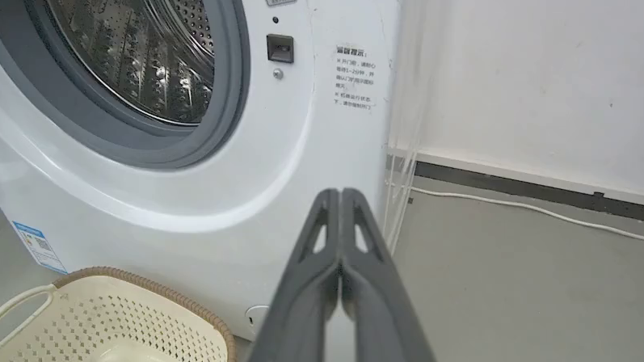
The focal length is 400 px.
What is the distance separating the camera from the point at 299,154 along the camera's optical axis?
357mm

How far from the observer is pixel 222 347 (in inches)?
19.96

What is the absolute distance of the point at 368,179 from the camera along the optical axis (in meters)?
0.345

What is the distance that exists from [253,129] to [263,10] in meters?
0.115

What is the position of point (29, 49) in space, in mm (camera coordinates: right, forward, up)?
(-352, 471, 158)

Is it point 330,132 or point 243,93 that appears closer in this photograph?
point 330,132

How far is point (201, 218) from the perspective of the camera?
487mm

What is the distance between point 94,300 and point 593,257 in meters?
0.881

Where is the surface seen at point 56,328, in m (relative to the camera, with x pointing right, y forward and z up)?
(-0.375, 0.556, -0.208)

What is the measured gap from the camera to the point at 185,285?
0.573m

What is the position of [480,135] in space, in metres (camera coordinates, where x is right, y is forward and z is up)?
(0.340, 0.844, 0.099)

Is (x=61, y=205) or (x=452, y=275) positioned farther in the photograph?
(x=452, y=275)

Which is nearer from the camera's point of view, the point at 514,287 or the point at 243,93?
the point at 243,93

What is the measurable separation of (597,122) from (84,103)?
2.859ft

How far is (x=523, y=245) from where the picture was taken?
0.786 meters

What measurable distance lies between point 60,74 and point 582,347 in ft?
2.822

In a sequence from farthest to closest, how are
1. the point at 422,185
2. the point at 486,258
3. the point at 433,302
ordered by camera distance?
the point at 422,185
the point at 486,258
the point at 433,302

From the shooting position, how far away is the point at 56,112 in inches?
18.91

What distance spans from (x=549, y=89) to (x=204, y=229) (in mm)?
678

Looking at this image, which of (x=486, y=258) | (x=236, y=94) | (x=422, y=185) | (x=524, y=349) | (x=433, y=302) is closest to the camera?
(x=236, y=94)

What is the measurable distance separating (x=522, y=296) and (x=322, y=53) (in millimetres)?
615

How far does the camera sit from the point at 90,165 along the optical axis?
0.517m

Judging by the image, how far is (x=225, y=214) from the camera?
0.467 metres
